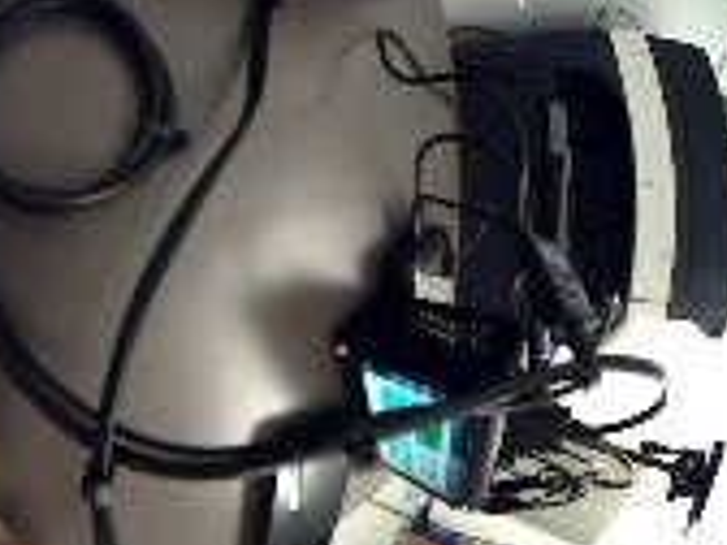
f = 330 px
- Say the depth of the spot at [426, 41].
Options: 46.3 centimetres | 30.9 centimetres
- 30.9 centimetres
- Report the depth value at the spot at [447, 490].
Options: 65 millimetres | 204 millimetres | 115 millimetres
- 204 millimetres
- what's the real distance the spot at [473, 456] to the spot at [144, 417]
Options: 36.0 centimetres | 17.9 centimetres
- 17.9 centimetres
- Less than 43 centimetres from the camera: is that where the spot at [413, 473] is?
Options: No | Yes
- Yes
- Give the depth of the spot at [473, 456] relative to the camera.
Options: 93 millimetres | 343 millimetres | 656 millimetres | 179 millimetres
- 179 millimetres
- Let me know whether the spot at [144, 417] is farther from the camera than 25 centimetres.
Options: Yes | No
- No
